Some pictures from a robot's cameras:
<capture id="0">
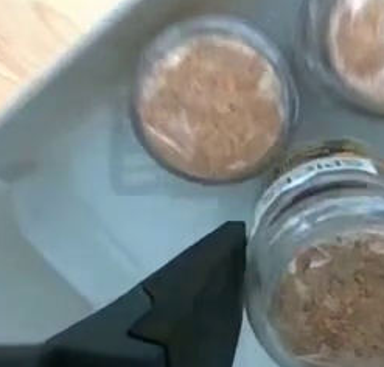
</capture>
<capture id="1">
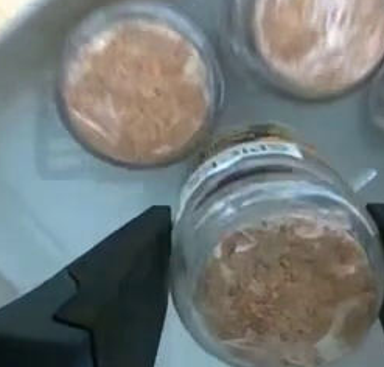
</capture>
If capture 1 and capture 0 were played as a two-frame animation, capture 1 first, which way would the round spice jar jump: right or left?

right

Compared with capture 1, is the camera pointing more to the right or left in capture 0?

left

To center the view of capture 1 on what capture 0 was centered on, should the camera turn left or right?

left

